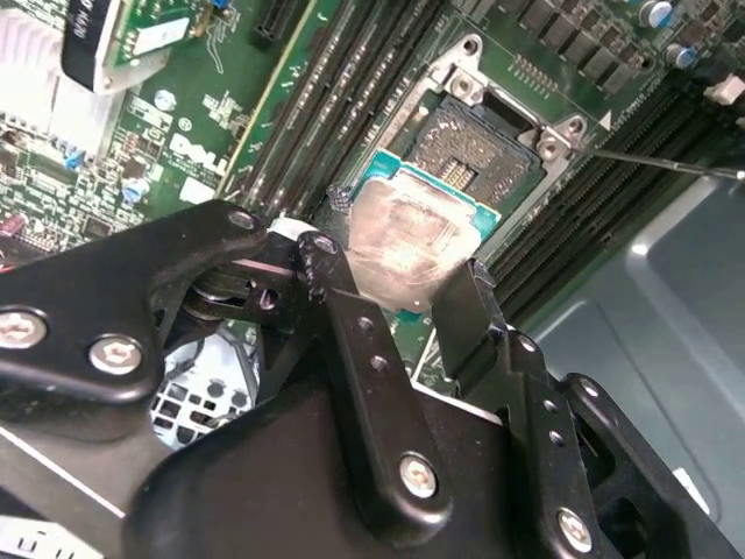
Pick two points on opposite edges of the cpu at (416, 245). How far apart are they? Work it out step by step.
Real size ~ 4.0 cm
Edge pixels: (349, 207), (454, 267)
Size in pixels = sqrt((454 - 349)**2 + (267 - 207)**2) = 121 px
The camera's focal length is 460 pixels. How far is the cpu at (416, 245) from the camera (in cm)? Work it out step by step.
Depth = focal length * real size / size in pixels = 460 * 4.0 / 121 = 15.2 cm
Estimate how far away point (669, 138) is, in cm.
19.2
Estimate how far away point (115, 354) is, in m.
0.061
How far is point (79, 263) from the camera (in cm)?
7.1
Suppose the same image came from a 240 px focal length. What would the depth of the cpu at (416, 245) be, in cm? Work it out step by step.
Depth = focal length * real size / size in pixels = 240 * 4.0 / 121 = 7.9 cm
